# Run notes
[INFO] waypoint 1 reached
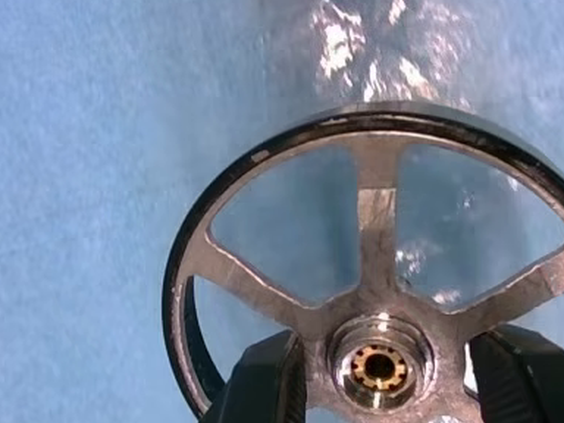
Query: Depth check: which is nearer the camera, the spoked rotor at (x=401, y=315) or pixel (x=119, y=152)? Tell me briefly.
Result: The closer one is the spoked rotor at (x=401, y=315).
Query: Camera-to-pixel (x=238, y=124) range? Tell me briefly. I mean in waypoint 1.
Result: Around 169 millimeters.
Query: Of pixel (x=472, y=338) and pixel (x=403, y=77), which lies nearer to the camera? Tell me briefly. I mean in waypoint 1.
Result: Closer: pixel (x=472, y=338)
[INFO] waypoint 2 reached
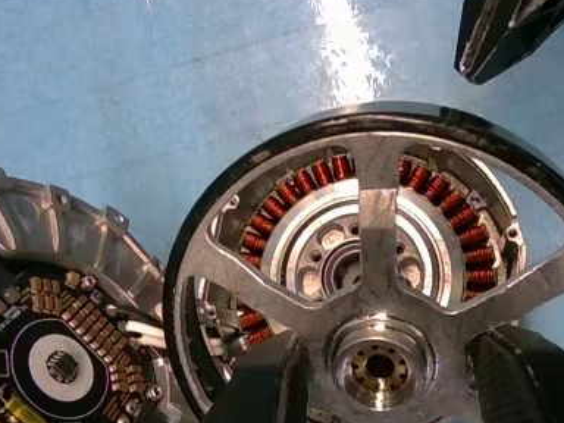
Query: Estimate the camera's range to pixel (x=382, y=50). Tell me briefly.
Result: The depth is 215 millimeters.
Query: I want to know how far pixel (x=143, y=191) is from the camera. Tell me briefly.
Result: The depth is 225 millimeters.
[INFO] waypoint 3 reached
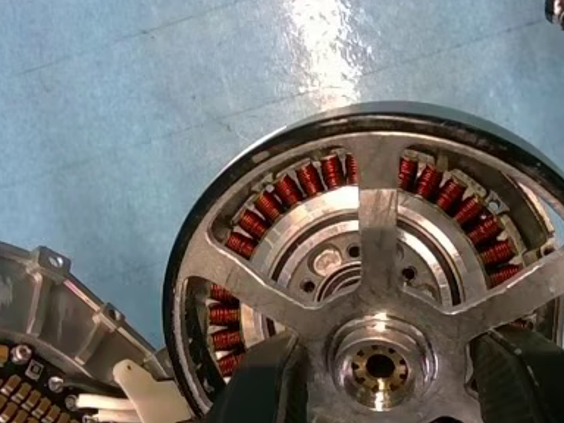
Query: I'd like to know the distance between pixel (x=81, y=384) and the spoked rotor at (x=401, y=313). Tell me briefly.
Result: Looks like 70 millimeters.
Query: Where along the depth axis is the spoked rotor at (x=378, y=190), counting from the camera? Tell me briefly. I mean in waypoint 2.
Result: The spoked rotor at (x=378, y=190) sits about 92 millimeters away.
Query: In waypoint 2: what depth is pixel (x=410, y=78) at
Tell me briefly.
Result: I'd estimate 210 millimeters.
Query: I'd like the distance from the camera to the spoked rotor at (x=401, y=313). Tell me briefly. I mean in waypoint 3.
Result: Roughly 94 millimeters from the viewpoint.
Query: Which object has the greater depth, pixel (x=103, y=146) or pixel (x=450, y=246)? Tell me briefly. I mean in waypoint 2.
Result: Pixel (x=103, y=146) is the more distant one.
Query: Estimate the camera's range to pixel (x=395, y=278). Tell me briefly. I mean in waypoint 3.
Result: Maybe 93 millimeters.
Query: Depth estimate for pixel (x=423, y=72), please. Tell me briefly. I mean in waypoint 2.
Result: Close to 209 millimeters.
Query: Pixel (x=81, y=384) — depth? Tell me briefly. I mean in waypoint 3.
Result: Depth: 122 millimeters.
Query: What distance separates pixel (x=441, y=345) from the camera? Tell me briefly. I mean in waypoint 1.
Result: Close to 98 millimeters.
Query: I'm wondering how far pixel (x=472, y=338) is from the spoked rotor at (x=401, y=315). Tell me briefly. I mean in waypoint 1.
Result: Looks like 13 millimeters.
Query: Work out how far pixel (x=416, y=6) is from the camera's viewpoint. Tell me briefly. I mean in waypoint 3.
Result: Roughly 173 millimeters.
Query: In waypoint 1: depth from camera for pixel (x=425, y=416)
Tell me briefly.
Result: About 101 millimeters from the camera.
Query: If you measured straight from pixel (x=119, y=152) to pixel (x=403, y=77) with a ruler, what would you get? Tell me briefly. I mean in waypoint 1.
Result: Around 86 millimeters, point to point.
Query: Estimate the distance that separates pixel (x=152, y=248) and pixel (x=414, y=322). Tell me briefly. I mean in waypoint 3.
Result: Around 108 millimeters, point to point.
